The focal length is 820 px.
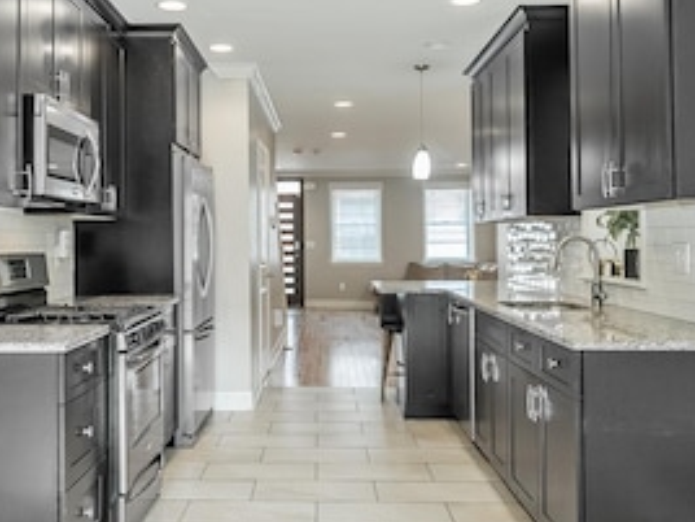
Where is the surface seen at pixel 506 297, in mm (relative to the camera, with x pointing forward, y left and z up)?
(5150, -968, -219)

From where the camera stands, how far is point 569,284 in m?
5.33

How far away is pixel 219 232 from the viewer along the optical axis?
243 inches

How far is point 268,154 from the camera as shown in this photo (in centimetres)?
797

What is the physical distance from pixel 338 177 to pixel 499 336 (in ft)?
38.1

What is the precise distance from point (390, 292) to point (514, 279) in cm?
113

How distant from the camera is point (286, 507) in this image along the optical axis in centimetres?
387

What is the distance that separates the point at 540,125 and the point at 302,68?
2239 mm

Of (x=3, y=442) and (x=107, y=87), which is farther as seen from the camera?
(x=107, y=87)

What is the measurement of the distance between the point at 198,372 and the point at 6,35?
9.15 ft

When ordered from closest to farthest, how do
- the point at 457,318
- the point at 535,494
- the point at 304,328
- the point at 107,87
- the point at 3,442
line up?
the point at 3,442
the point at 535,494
the point at 107,87
the point at 457,318
the point at 304,328

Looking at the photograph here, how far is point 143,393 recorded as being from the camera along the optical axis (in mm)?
3647

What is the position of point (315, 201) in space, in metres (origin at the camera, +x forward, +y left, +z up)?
(15.62, 0.64, 1.14)

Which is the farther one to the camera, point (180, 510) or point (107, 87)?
point (107, 87)

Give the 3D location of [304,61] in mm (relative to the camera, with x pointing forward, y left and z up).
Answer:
(6022, 325, 1476)

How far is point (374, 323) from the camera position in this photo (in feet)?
41.8

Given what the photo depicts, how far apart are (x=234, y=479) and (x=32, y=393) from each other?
1832 mm

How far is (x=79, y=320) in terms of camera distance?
11.2 feet

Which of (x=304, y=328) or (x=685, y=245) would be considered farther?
(x=304, y=328)

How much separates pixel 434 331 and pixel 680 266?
2.45 meters

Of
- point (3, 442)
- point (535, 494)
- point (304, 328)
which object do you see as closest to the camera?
point (3, 442)

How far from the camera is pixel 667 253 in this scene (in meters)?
3.74

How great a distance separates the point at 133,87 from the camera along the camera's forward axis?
16.0 ft
